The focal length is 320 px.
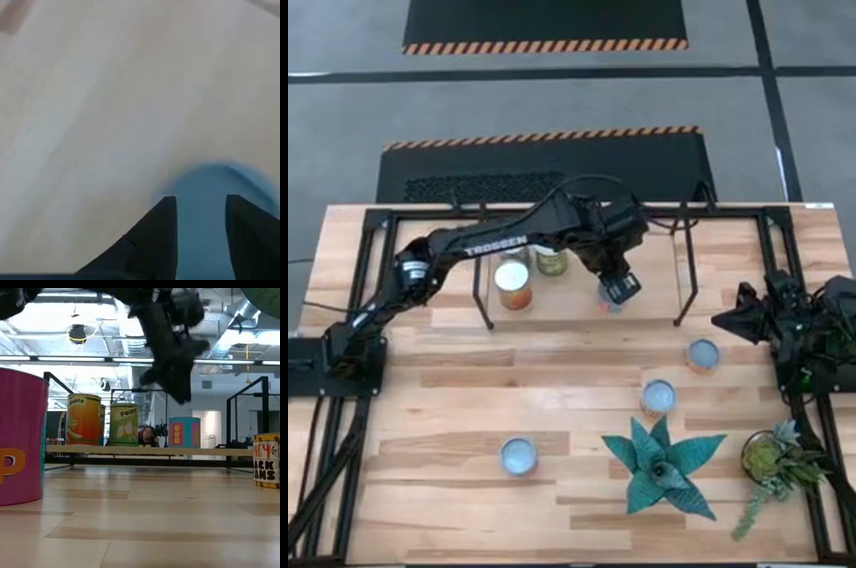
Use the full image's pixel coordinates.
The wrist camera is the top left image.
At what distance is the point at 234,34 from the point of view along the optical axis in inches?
9.84

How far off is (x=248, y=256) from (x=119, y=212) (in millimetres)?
165

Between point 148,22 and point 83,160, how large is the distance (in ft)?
0.382

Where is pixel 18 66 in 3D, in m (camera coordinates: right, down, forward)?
(-0.089, -0.054, 0.248)

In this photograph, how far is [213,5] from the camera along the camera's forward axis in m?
0.252

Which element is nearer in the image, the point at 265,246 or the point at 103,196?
the point at 265,246

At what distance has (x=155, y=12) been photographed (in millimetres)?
252

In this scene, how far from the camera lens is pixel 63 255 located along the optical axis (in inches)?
9.25

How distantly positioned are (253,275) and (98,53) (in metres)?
0.207

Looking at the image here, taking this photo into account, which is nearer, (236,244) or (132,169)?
(236,244)

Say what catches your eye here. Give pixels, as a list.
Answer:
- bluish can (218,186)

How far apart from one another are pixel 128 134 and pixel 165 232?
0.169 m

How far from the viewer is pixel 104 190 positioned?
239 millimetres

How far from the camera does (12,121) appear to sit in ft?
0.801

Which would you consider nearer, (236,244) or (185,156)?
(236,244)

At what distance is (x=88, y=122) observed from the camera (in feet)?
0.802

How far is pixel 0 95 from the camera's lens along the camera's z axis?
9.71 inches

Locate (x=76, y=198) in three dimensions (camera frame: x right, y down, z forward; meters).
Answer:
(-0.046, 0.043, 0.239)
